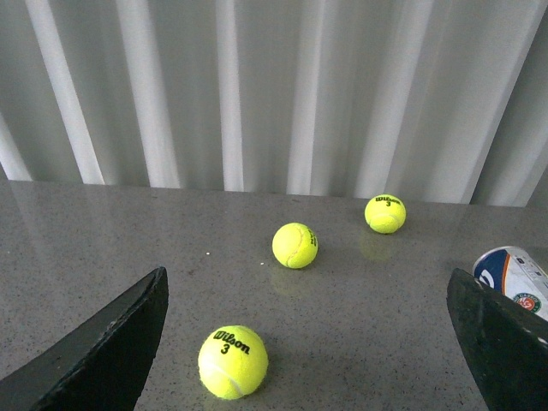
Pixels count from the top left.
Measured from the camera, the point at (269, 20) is 55 centimeters away.
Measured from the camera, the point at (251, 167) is 69 centimeters away.
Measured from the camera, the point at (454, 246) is 59 centimeters away.
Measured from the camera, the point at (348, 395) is 35 centimeters away.
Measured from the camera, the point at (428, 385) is 36 centimeters away.
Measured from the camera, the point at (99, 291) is 45 centimeters away.
